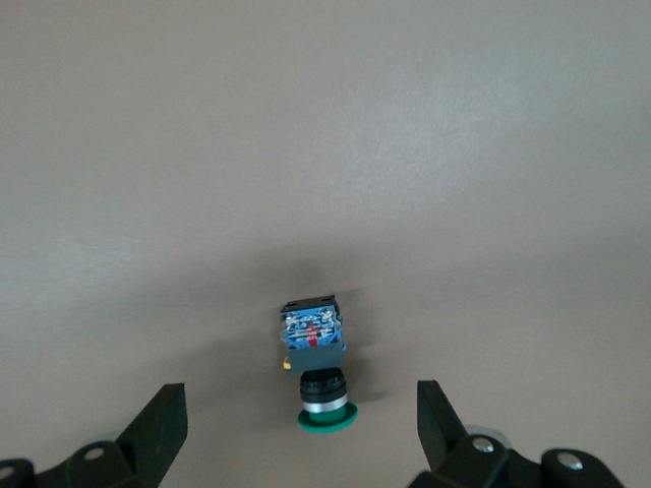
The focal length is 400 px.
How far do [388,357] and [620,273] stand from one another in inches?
6.15

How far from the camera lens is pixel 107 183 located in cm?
25.9

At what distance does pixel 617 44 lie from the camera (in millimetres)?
231

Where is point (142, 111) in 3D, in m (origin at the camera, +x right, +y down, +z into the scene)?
(-0.119, -0.087, 0.253)

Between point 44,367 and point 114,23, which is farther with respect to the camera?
point 44,367

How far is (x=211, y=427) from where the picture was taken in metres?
0.274

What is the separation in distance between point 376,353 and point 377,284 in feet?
0.154

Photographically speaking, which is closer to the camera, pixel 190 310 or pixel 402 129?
pixel 402 129

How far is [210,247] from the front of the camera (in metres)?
0.260

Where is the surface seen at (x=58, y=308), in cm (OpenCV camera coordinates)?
(-18.8, 4.4, 27.1)

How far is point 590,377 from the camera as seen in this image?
25.4cm

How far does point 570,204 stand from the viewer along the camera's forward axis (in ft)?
0.798

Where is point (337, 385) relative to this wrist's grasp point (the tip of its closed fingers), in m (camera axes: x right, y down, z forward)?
(0.017, 0.026, 0.076)

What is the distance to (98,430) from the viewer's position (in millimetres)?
280

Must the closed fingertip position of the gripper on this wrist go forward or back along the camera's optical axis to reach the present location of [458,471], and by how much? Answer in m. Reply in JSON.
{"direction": "back", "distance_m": 0.070}

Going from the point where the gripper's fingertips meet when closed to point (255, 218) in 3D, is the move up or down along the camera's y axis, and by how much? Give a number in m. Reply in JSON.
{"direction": "up", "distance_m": 0.078}

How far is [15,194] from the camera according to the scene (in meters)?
0.264

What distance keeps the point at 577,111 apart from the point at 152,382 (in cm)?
32.9

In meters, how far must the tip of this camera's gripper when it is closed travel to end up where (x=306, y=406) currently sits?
0.085

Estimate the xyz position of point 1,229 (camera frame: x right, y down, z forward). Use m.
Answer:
(-0.224, -0.011, 0.268)

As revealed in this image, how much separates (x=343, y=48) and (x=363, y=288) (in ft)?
0.494

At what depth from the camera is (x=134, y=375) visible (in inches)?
10.77

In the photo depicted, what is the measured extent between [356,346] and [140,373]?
15.2 cm

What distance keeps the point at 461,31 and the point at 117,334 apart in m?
0.299

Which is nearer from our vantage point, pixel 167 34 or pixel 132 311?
pixel 167 34
